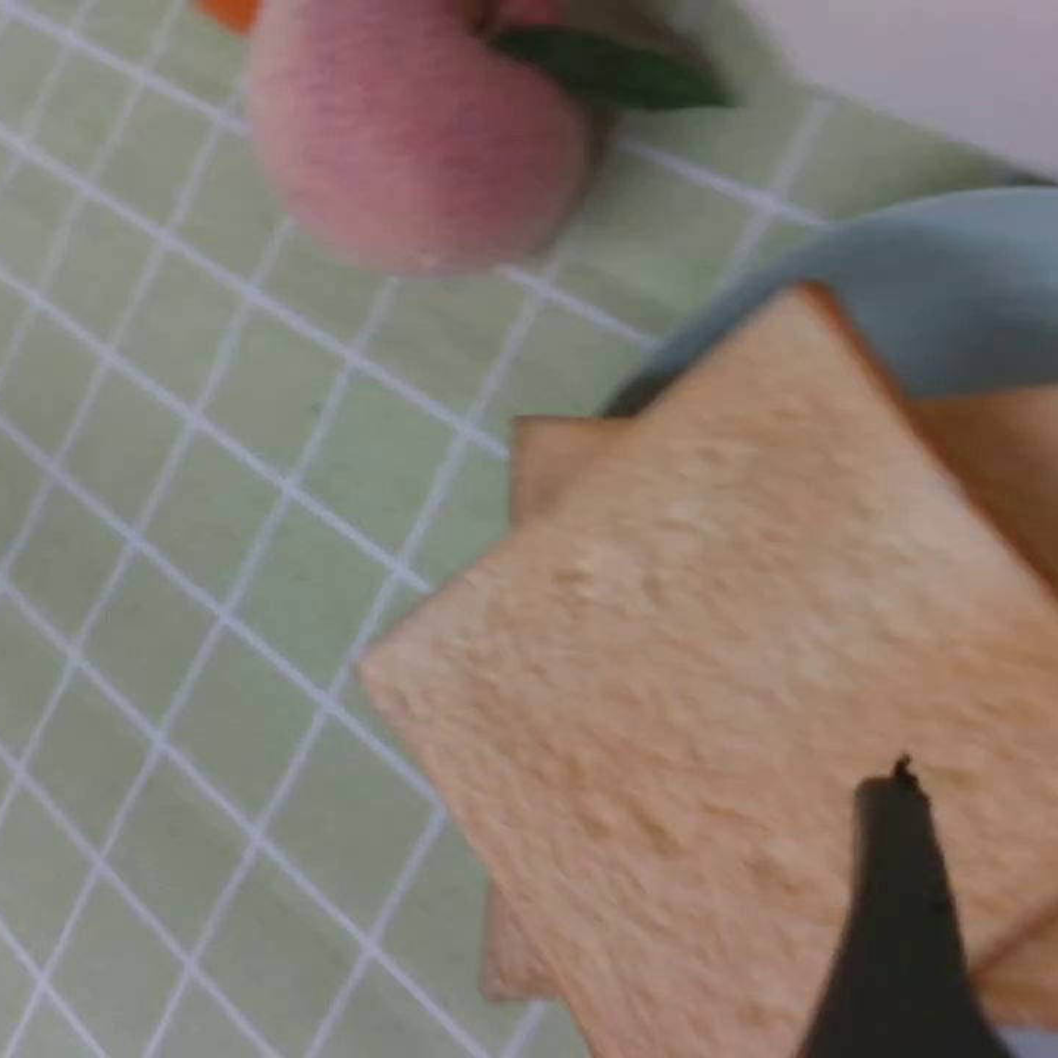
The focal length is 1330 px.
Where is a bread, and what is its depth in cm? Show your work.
Pixel: (689, 659)
Opposite edges: (540, 950), (1007, 544)
Apparent size = √((1007 − 540)² + (950 − 544)²) = 619 px
True size ≈ 11.0 cm
Distance from the camera = focal length × true size ÷ apparent size = 1330 × 11.0 ÷ 619 = 23.6 cm
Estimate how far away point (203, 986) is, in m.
0.35
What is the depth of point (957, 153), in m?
0.28
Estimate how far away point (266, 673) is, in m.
0.36
